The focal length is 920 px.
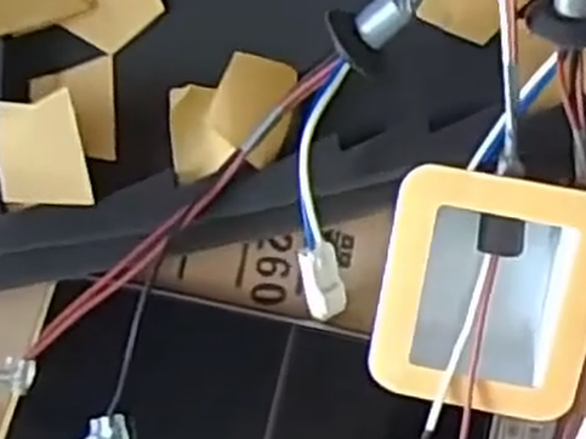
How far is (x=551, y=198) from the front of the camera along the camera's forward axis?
0.878ft

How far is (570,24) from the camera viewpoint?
10.65 inches

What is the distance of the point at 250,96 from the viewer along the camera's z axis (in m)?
0.32

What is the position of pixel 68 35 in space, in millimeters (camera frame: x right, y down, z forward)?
(-87, -71, 359)

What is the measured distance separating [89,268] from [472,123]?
146 millimetres

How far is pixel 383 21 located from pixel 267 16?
7.0cm

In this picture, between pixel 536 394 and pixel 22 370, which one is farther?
pixel 22 370

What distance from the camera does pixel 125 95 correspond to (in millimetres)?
354

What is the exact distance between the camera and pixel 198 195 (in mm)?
330

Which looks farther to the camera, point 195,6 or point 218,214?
point 195,6

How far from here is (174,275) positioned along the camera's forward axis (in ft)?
1.12

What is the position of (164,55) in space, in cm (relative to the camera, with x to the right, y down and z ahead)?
(-5.0, -6.4, 35.6)

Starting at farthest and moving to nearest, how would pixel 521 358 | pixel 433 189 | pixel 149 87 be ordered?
pixel 149 87 > pixel 521 358 > pixel 433 189

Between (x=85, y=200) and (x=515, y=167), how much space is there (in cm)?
15.1

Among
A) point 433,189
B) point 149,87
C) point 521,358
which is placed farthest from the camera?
point 149,87

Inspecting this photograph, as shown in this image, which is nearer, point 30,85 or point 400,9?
point 400,9

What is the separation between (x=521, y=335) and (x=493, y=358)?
0.01 m

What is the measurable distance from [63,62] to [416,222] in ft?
0.52

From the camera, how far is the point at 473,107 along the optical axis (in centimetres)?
31.3

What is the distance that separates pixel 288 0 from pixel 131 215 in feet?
0.34

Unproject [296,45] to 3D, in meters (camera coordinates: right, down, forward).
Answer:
(0.001, -0.067, 0.350)

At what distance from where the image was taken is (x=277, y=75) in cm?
32.4

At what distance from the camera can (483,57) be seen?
326mm
